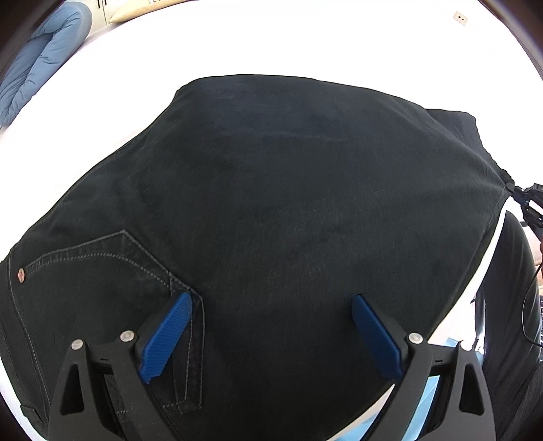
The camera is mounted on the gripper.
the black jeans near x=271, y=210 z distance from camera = 127 millimeters
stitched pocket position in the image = x=101, y=267
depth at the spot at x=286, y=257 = 119 millimeters
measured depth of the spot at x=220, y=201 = 129 millimeters
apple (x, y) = no apple in view
